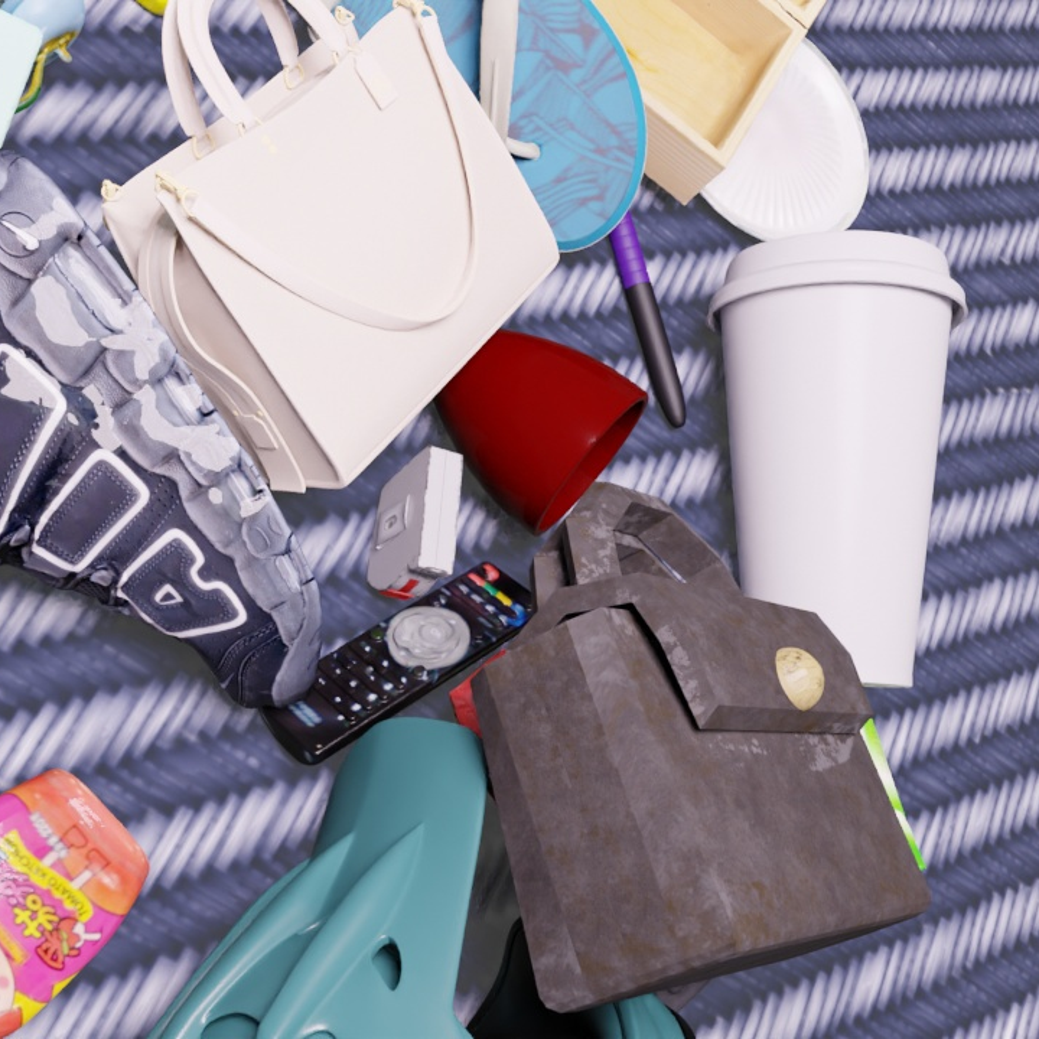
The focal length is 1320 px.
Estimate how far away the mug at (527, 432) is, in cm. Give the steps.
Edge pixels: (608, 365), (493, 500)
Physical size across the line of sight ≈ 8.7 cm
Size in the image = sqrt((608 - 493)^2 + (500 - 365)^2) = 177 px
Depth = focal length * physical size / size in the image = 1320 * 8.7 / 177 = 64.9 cm
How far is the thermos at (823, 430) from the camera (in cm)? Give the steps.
Edge pixels: (926, 243), (866, 686)
Physical size across the line of sight ≈ 23.5 cm
Size in the image = sqrt((926 - 866)^2 + (686 - 243)^2) = 447 px
Depth = focal length * physical size / size in the image = 1320 * 23.5 / 447 = 69.4 cm
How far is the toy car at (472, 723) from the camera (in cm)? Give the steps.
Edge pixels: (471, 672), (677, 1011)
Physical size across the line of sight ≈ 18.5 cm
Size in the image = sqrt((677 - 471)^2 + (1011 - 672)^2) = 397 px
Depth = focal length * physical size / size in the image = 1320 * 18.5 / 397 = 61.5 cm
